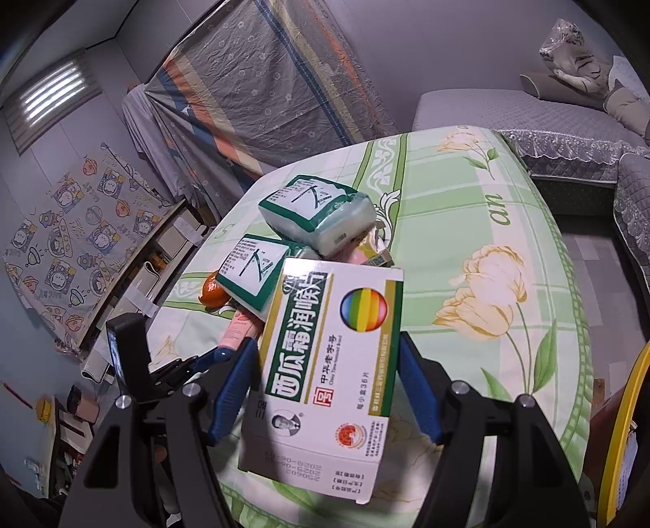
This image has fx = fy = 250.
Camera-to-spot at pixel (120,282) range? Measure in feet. roughly 5.5 feet
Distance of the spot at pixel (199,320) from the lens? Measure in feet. roughly 1.2 feet
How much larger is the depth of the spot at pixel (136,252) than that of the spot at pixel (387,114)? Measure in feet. roughly 1.9 feet
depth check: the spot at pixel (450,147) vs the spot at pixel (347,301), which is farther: the spot at pixel (450,147)
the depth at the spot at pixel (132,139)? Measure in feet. roughly 5.5 feet
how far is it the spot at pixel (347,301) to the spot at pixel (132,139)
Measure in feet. roughly 9.5 feet
